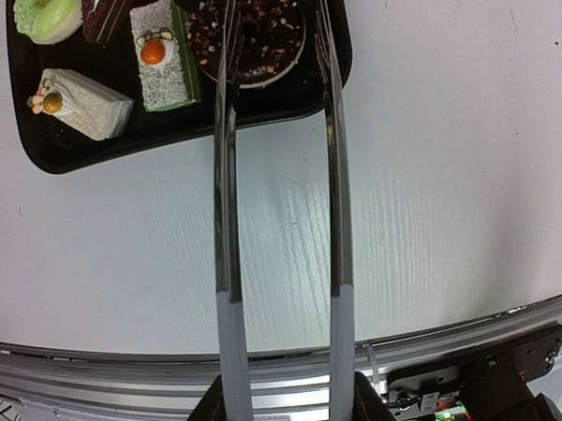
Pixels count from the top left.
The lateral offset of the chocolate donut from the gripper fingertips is 0.9 centimeters to the left.
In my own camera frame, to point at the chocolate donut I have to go up.
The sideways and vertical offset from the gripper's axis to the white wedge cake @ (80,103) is 13.0 centimeters to the left and 8.5 centimeters up.
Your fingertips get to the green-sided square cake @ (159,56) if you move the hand 6.8 centimeters to the left, 10.4 centimeters up and 10.9 centimeters forward.
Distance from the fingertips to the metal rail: 19.1 centimeters.
